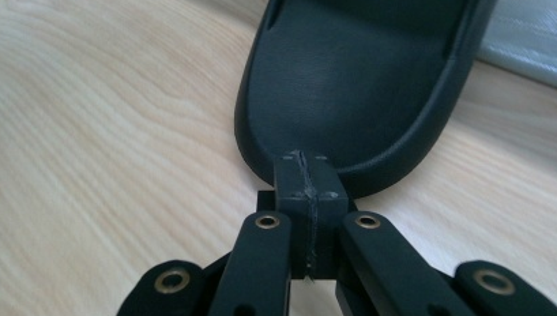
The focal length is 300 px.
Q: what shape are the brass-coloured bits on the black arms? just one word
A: round
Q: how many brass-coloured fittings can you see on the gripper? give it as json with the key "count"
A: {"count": 4}
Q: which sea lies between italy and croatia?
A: the adriatic sea lies between italy and croatia.
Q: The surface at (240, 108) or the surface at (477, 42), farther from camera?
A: the surface at (240, 108)
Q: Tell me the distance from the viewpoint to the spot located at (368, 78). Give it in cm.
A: around 12.4 cm
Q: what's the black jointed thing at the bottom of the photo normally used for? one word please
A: gripping
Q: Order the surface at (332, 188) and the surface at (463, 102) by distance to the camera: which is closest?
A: the surface at (332, 188)
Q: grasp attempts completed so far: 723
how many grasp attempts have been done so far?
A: 723 grasp attempts
